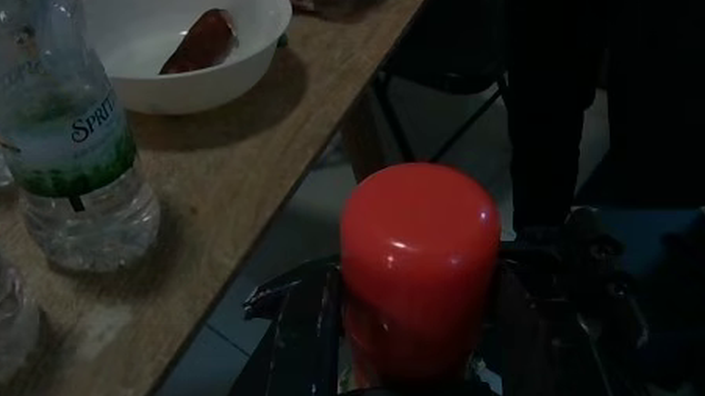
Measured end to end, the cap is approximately 0.041 metres.
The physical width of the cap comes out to 0.025 metres.
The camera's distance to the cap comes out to 0.098 metres.
